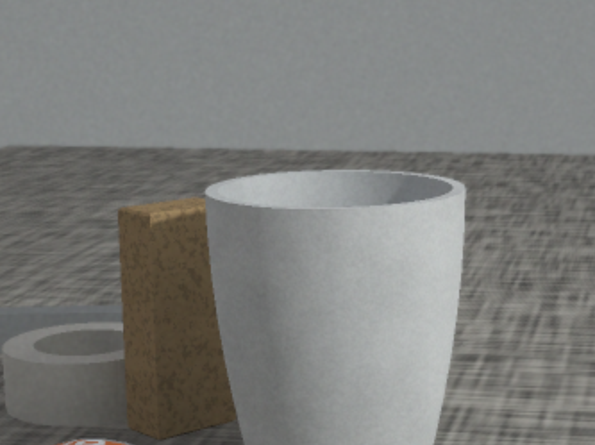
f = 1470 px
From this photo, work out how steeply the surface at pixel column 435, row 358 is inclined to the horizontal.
82°
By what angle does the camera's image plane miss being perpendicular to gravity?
80°
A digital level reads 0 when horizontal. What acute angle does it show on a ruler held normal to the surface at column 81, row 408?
0°
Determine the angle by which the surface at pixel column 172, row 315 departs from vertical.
0°
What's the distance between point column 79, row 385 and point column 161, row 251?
5.2 centimeters
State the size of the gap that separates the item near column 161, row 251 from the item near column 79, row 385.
0.7 centimeters
